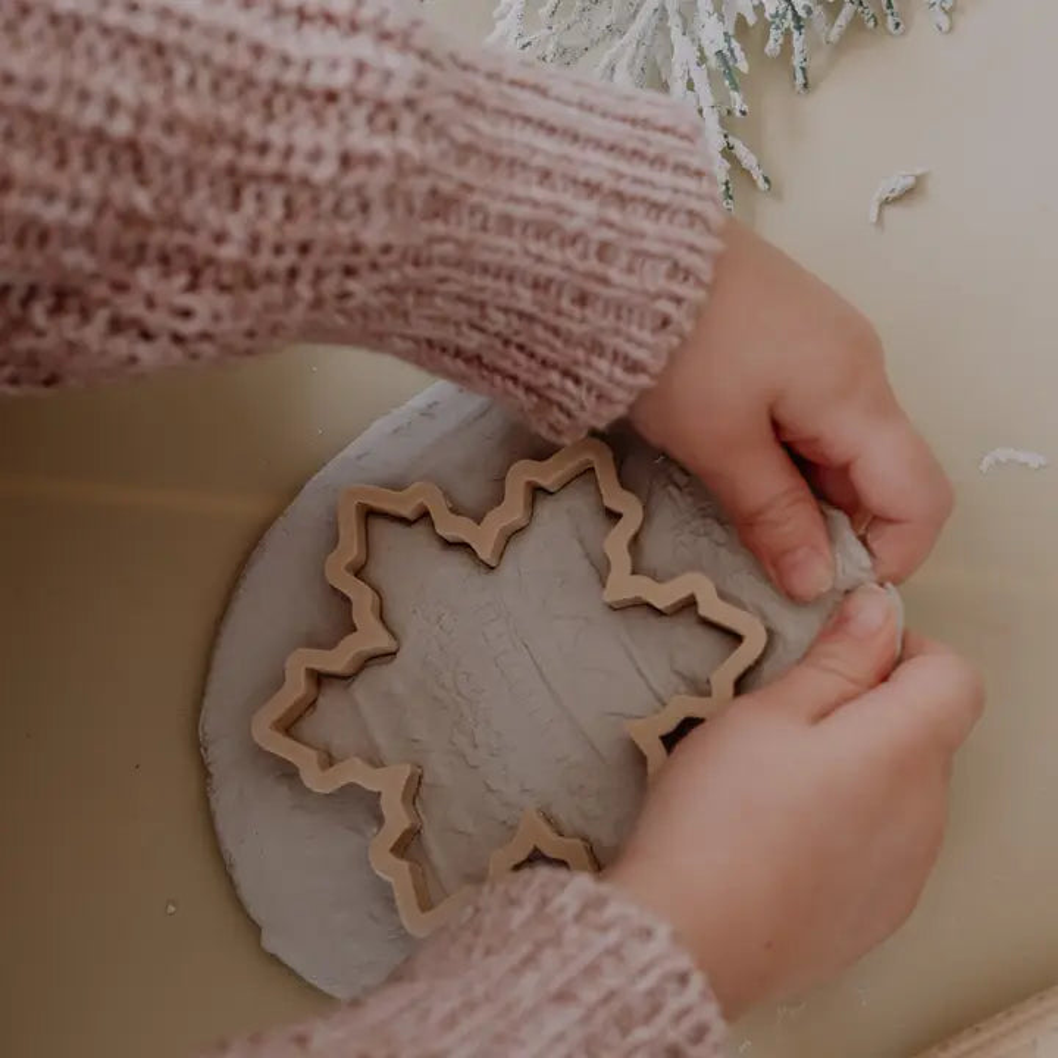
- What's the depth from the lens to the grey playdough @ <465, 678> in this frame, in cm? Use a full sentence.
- Looking through the camera, the grey playdough @ <465, 678> is about 44.0 cm away.
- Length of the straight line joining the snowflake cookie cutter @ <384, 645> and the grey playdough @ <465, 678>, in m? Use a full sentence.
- As the crow flies, the snowflake cookie cutter @ <384, 645> to the grey playdough @ <465, 678> is 0.017 m.
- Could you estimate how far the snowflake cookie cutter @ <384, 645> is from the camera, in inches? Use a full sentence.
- The camera sees the snowflake cookie cutter @ <384, 645> at a depth of 17.3 in.
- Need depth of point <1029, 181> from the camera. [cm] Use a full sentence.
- Seen from the camera, point <1029, 181> lies at a depth of 46.1 cm.
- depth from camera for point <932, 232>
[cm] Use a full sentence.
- From the viewpoint of this photo, point <932, 232> is 46.2 cm away.
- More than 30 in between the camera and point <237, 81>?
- No.
